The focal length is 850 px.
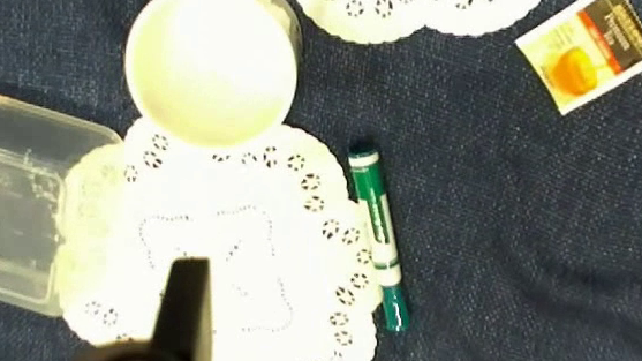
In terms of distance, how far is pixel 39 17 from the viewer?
1.813 feet

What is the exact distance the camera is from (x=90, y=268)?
2.011ft

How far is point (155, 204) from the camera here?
588mm

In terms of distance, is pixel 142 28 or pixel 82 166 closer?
pixel 142 28

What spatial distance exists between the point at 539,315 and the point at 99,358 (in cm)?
50.3

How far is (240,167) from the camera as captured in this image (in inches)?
22.37

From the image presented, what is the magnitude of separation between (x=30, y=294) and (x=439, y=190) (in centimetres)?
28.4

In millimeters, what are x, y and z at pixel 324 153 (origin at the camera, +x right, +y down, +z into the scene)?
(2, -17, 557)

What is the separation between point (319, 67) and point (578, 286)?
0.225 meters

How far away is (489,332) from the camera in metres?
0.591

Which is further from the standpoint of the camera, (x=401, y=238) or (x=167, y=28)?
(x=401, y=238)

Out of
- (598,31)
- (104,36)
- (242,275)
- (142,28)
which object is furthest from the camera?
(242,275)

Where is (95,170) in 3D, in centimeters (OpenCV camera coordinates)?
(-15.9, -0.7, 58.8)

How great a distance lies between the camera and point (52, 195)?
53.6 cm

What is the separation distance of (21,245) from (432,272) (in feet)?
0.910

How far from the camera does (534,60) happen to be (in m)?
0.519

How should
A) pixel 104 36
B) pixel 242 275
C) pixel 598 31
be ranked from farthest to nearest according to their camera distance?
pixel 242 275
pixel 104 36
pixel 598 31

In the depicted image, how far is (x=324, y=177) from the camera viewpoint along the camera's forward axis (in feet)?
1.845

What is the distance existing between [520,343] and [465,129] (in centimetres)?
15.9

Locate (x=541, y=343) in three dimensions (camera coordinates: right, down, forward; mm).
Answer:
(151, 112, 588)

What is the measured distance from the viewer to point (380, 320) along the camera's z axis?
0.598 m

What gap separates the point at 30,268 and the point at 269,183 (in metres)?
0.170

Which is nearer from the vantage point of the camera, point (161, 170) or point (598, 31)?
point (598, 31)
